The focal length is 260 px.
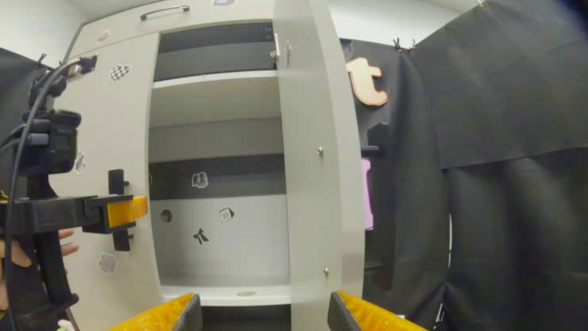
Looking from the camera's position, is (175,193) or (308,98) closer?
(308,98)

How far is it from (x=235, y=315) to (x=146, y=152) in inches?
19.98

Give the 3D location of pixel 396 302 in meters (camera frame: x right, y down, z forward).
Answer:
(0.480, 0.656, 0.899)

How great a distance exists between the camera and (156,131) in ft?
2.118

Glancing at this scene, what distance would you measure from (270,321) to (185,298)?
559mm

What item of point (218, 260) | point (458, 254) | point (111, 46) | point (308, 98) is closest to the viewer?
point (308, 98)

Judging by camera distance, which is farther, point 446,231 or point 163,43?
point 446,231

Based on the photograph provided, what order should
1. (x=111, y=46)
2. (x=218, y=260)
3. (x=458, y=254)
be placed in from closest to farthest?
(x=111, y=46) → (x=218, y=260) → (x=458, y=254)

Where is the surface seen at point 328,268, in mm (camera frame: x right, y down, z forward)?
(27, 86, 173)

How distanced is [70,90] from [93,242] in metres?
0.371

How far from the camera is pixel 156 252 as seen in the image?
61.1 centimetres

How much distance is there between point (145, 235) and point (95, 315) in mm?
266

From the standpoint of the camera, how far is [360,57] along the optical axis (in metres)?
1.057

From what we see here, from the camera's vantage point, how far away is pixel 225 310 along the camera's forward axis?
0.542m

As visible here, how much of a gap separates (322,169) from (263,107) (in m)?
0.438

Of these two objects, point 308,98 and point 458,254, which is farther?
point 458,254

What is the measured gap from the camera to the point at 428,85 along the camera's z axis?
1.026 metres

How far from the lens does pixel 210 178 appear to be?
25.64 inches

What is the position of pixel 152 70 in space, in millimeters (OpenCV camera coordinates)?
(-258, -216, 399)

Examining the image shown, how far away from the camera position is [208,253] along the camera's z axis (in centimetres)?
62.9

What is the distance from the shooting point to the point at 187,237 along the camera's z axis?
629 mm

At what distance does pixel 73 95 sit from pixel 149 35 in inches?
8.46

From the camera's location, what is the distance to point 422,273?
3.024 feet
